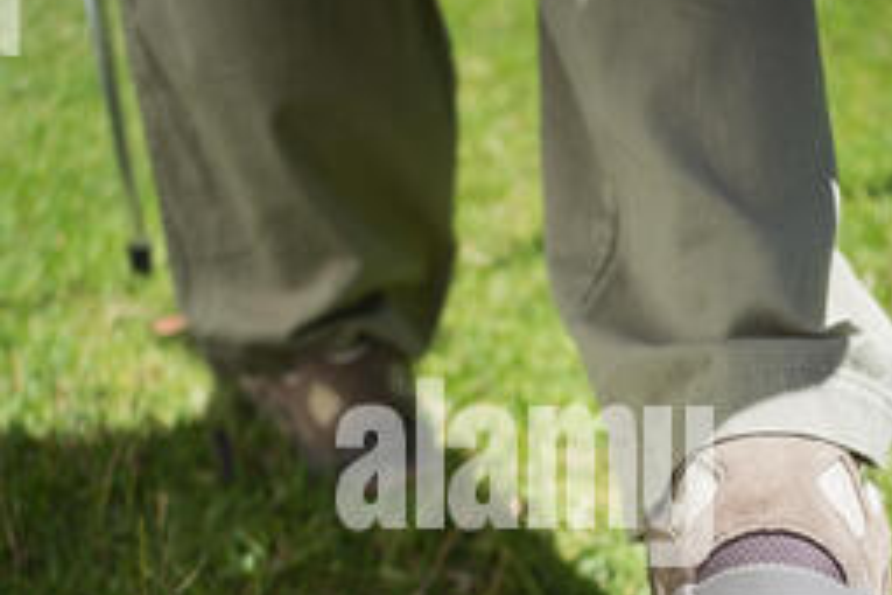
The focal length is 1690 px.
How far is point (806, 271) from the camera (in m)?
0.586
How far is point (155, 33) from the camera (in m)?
0.716
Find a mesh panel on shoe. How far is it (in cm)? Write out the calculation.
Pixel: (771, 554)
Edges: (704, 561), (834, 558)
Size in the image = sqrt((834 - 704)^2 + (561 - 558)^2) = 130 px
Actual size: about 4.4 cm
Depth = focal length * actual size / size in the image = 1690 * 4.4 / 130 = 57.2 cm
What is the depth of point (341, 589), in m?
0.749
